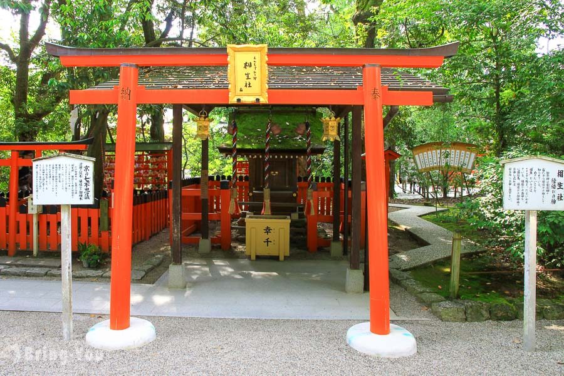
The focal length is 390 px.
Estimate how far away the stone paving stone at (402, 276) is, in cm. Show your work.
Opposite edges: (390, 277), (411, 278)
Actual size ≈ 37.1 cm
Apparent size = √((411 − 390)² + (278 − 277)²) = 21 px
Depth = focal length × actual size ÷ apparent size = 390 × 37.1 ÷ 21 = 689.0 cm
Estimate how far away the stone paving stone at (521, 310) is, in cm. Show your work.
Opposite edges: (514, 306), (543, 306)
Actual size ≈ 37.6 cm
Apparent size = 543 − 514 = 29 px
Depth = focal length × actual size ÷ apparent size = 390 × 37.6 ÷ 29 = 505.7 cm
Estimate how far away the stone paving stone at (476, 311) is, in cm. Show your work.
Opposite edges: (464, 311), (489, 311)
Actual size ≈ 31.4 cm
Apparent size = 489 − 464 = 25 px
Depth = focal length × actual size ÷ apparent size = 390 × 31.4 ÷ 25 = 489.8 cm
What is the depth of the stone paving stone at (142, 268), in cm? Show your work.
Opposite edges: (133, 268), (153, 268)
Actual size ≈ 36.3 cm
Apparent size = 153 − 133 = 20 px
Depth = focal length × actual size ÷ apparent size = 390 × 36.3 ÷ 20 = 707.8 cm
